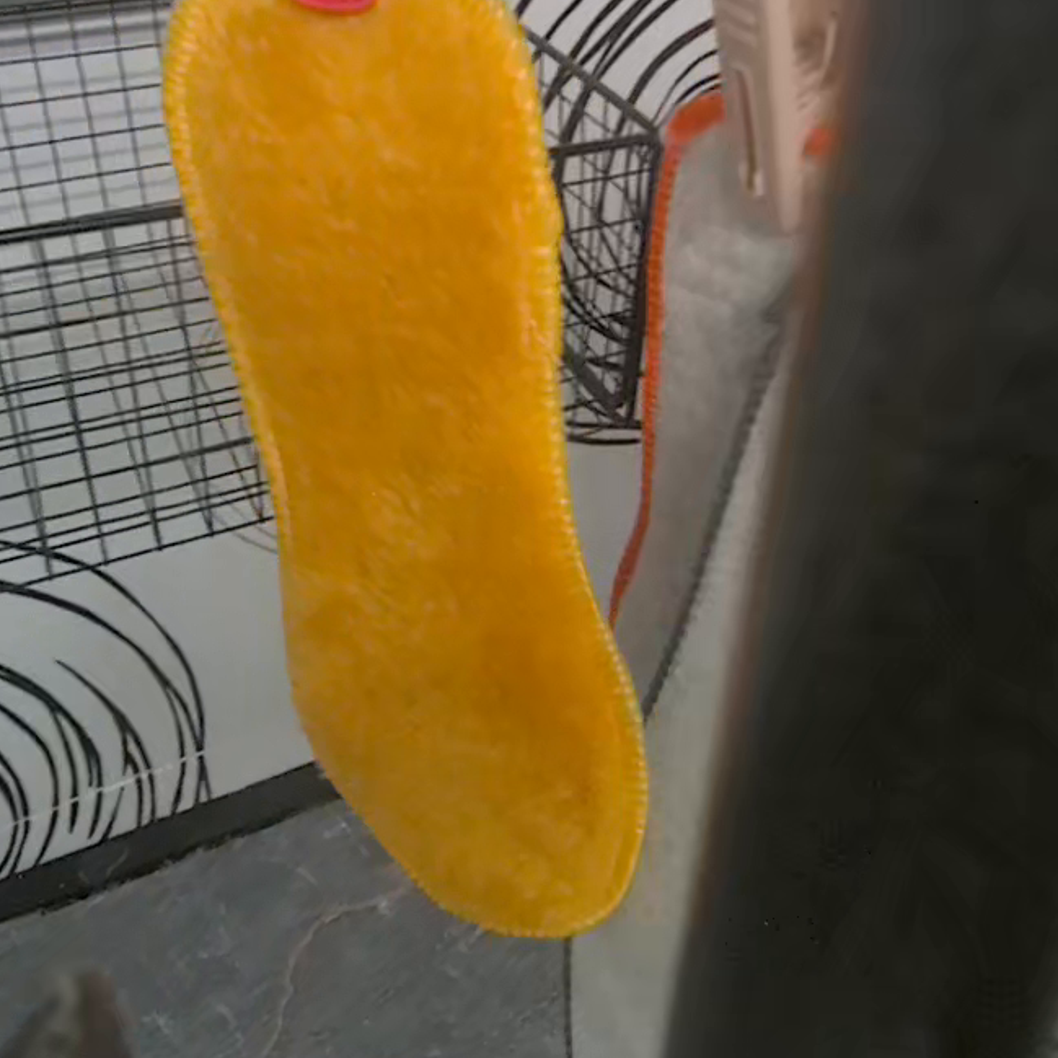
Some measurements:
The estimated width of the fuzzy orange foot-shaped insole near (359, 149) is 56 mm.
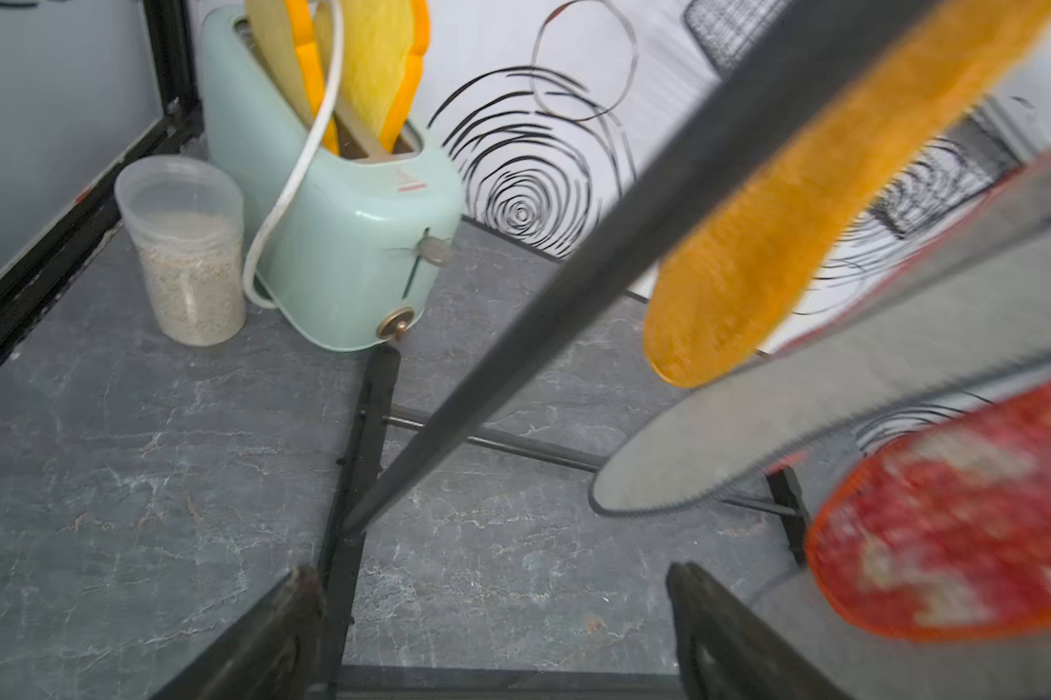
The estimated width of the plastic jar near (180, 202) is 65 mm.
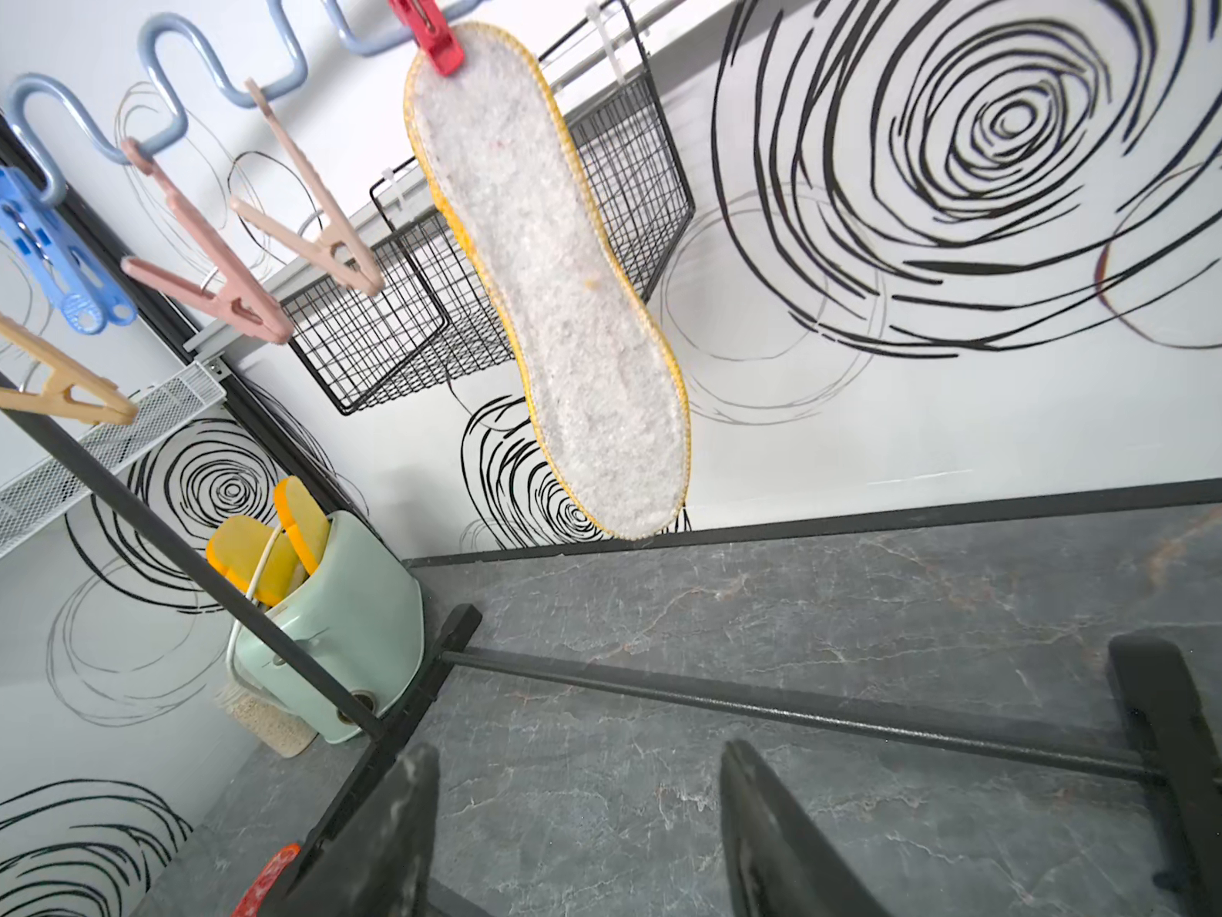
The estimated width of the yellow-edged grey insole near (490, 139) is 57 mm.
